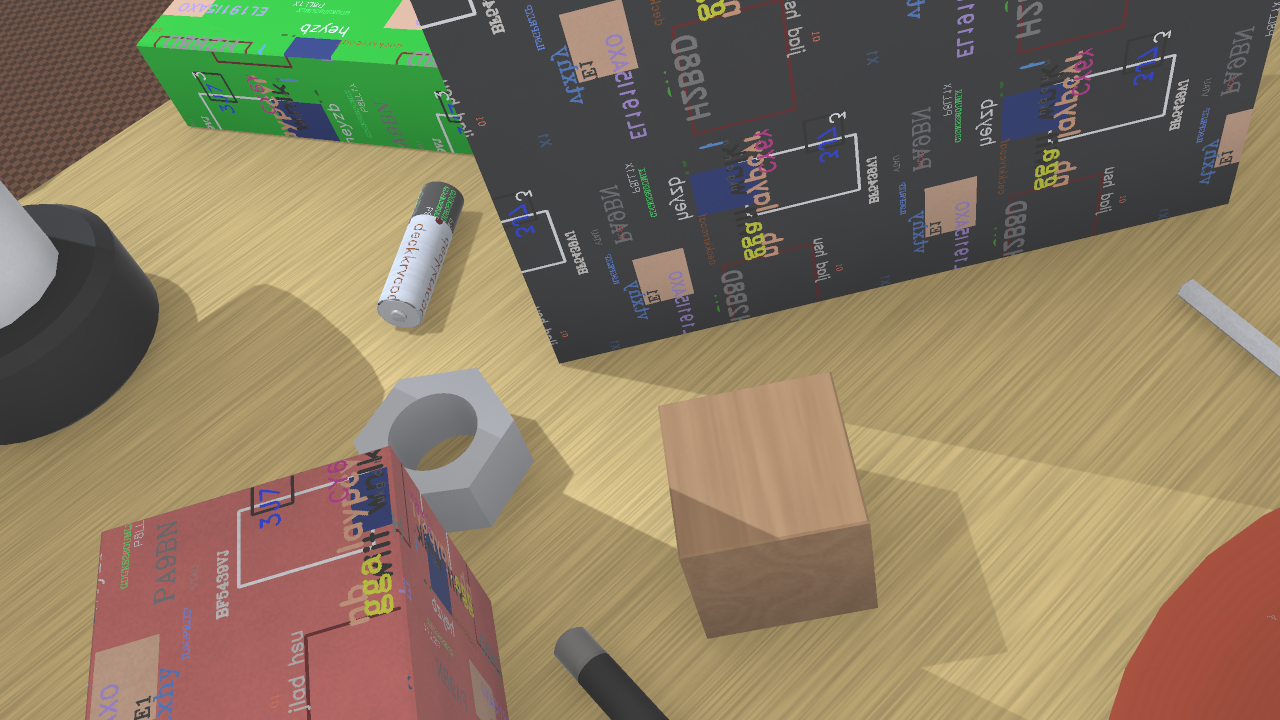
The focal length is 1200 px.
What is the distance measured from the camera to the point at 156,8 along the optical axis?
201.6cm

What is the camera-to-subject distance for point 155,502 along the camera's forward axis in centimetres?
34.7

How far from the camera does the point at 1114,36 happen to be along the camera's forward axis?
284 mm

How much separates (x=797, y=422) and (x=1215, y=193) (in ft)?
0.49

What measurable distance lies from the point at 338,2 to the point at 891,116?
0.22 m

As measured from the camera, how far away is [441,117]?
402mm

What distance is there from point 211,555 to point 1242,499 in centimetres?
23.1

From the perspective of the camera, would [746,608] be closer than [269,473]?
Yes

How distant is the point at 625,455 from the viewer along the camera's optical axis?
0.32 m

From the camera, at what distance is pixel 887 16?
10.64 inches

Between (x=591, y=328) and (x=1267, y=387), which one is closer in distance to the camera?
(x=1267, y=387)

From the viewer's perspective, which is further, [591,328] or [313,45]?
[313,45]

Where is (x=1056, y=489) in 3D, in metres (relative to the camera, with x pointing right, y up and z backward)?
(0.102, -0.032, -0.293)

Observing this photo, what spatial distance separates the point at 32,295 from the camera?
1.165 ft

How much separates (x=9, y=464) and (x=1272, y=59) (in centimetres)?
40.6

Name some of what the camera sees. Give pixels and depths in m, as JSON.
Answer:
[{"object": "block", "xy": [768, 506], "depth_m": 0.259}, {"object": "nut", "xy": [443, 418], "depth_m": 0.333}]

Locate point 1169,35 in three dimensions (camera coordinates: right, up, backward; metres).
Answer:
(0.126, 0.077, -0.286)

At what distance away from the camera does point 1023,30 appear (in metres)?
0.28
